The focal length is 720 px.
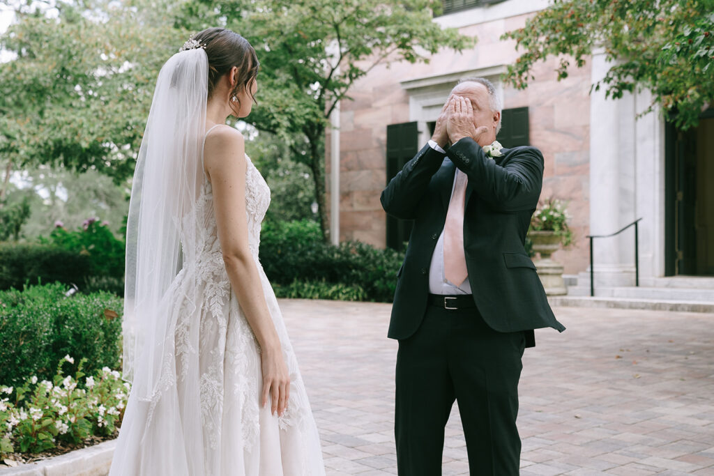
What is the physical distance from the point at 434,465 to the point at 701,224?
17469mm

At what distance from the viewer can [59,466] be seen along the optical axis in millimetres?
3553

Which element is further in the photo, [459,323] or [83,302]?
[83,302]

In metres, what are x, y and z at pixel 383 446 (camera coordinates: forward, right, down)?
(4.50, 0.17, 1.30)

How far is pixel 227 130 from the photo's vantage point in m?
2.21

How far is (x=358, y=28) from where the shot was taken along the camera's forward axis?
14.3 metres

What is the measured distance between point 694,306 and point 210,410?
10663 mm

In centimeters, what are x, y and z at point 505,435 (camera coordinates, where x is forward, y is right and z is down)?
(259, 53, 71)

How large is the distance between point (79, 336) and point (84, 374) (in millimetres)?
525

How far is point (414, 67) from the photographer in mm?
16938

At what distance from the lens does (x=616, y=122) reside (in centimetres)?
1355

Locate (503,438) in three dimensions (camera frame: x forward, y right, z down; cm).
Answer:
(258, 52, 72)

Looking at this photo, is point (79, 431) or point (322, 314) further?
point (322, 314)

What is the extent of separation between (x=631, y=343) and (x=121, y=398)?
6062 millimetres

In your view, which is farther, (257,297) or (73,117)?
(73,117)

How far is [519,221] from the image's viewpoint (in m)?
2.73

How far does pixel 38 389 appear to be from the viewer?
4.14m

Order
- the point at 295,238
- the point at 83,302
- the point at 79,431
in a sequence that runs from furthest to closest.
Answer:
the point at 295,238 > the point at 83,302 > the point at 79,431

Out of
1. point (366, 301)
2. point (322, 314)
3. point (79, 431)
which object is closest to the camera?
point (79, 431)

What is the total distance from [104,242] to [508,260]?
13819 mm

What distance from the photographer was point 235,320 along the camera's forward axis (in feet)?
7.55

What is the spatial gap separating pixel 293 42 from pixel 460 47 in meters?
3.41

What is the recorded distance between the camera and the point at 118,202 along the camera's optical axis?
31.9 m
